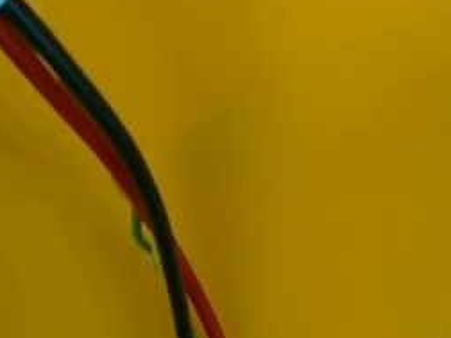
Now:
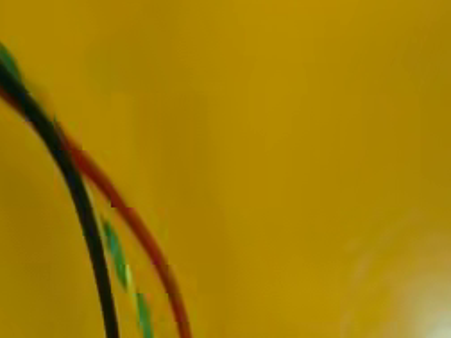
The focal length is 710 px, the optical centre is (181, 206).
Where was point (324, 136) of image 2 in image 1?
out of view
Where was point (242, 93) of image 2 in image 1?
[357, 189]
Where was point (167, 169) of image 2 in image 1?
[263, 279]
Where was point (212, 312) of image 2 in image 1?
out of view
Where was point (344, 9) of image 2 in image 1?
out of view
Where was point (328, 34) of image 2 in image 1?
out of view
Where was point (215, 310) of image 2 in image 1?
out of view
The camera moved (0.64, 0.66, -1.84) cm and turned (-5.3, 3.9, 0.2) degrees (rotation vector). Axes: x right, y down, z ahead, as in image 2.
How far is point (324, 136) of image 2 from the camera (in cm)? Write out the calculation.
In image 1: out of view, so can't triangulate
Depth by eye ≈ 10.7 cm
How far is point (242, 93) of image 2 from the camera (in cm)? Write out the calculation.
In image 1: (357, 189)
Lens distortion: small
With the camera's turn undone = (357, 189) rotated by (5.3, -3.9, -0.2) degrees = (307, 123)
Shift in x = 307 - 242 = 65 px
Pixels from centre = 307 - 181 = 126 px
Depth = (focal length * move right - pixels from centre * move ahead) / shift = (710 * 0.64 - 126 * (-1.84)) / 65 = (454.4 - (-231.84)) / 65 = 686.24 / 65 = 10.6 cm
